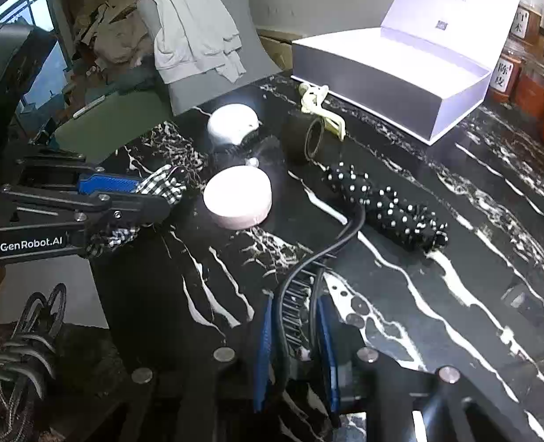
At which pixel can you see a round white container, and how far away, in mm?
[238, 197], 193 mm

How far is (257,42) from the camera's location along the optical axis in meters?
0.884

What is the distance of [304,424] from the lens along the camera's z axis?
4.62 inches

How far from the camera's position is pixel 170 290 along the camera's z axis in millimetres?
178

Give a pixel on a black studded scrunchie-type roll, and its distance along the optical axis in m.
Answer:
(384, 208), 0.175 m

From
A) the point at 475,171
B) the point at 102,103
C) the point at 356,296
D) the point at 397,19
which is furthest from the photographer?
the point at 102,103

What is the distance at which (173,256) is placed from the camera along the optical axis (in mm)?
195

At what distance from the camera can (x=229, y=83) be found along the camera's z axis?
0.875m

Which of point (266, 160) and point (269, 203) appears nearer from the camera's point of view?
point (269, 203)

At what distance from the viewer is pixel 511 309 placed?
0.132m

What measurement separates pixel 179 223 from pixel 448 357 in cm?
21.9

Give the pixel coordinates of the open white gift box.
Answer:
(388, 71)

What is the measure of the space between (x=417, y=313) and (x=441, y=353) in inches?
1.23

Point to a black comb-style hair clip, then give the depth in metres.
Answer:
(318, 266), 0.151 metres

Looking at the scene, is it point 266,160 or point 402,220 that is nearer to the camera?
point 402,220

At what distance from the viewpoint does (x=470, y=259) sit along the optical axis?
16.2 cm

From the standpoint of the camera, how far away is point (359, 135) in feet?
0.852

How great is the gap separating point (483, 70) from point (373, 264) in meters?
0.386

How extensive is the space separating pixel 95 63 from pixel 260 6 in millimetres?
1583

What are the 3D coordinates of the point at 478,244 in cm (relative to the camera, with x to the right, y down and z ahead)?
(16.2, 1.7, 16.8)

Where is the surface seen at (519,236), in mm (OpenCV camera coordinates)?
(218, 11, 165)
